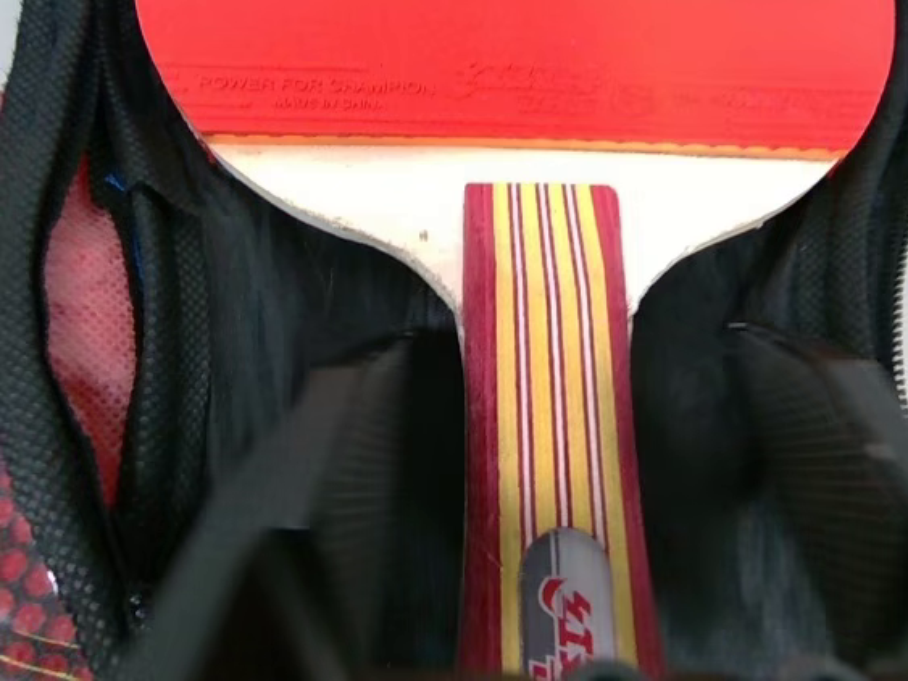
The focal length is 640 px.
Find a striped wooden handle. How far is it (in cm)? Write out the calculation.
Location: (542, 392)
Edge pixels: (468, 431), (631, 431)
Span in pixels = 631 - 468 = 163 px
True span ≈ 2.3 cm
Depth = focal length · true span / span in pixels = 640 · 2.3 / 163 = 9.0 cm
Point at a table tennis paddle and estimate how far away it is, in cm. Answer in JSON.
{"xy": [516, 20], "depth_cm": 11.9}
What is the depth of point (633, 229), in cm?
11.0
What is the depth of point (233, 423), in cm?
10.5
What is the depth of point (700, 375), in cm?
11.3
